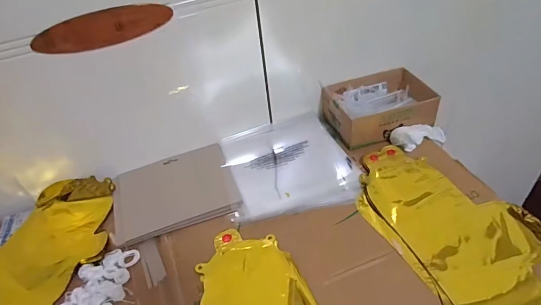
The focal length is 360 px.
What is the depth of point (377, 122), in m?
0.686
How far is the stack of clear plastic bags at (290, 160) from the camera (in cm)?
65.2
